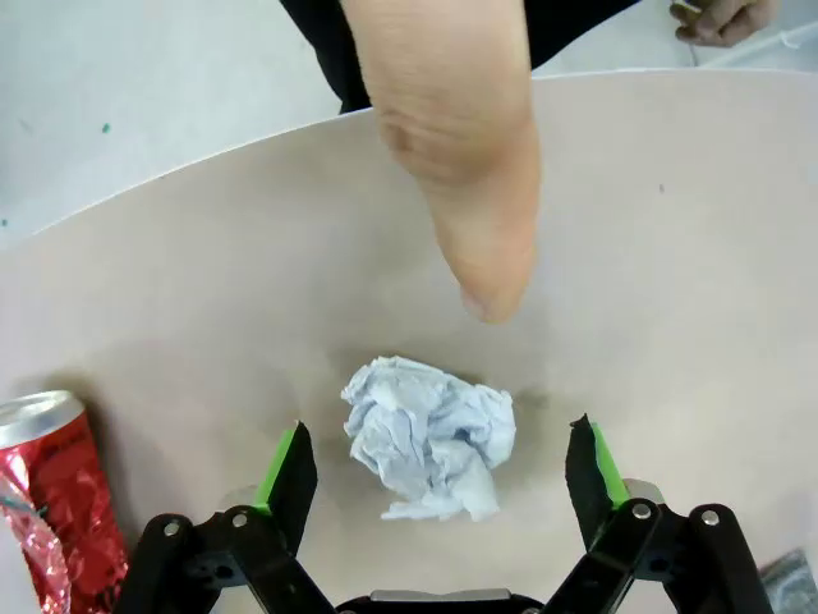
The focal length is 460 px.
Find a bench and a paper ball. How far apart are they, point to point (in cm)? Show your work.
Bench: at (678, 256), depth ≈ 15.7 cm
Paper ball: at (430, 436), depth ≈ 13.7 cm
Offset in the image plane ≈ 11.3 cm
Depth offset = 15.7 − 13.7 = 2.0 cm
Straight-line distance = √(offset in the image plane² + depth offset²) = √(11.3² + 2.0²) = 11.5 cm
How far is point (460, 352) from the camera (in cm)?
15.5
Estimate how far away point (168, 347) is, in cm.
14.6
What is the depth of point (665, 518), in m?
0.091
